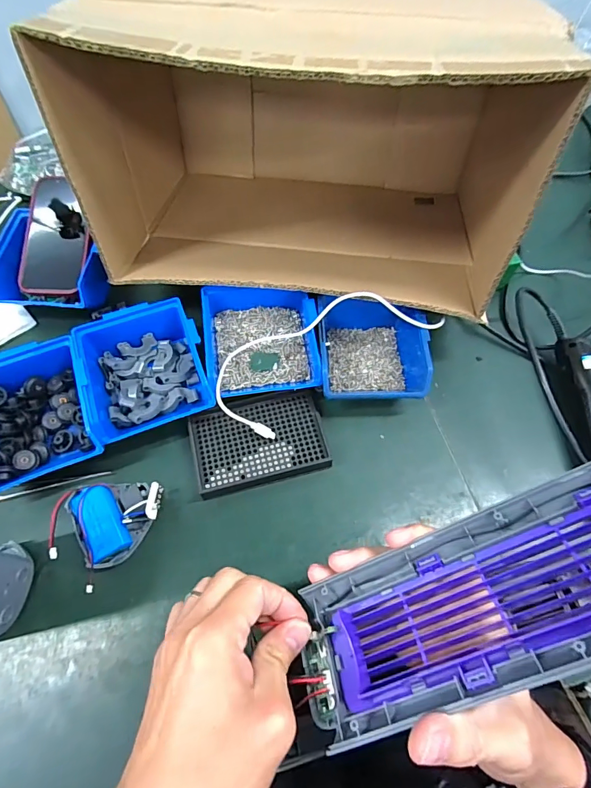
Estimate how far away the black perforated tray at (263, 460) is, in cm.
42.7
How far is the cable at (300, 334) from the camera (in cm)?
43.4
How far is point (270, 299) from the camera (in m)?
0.428
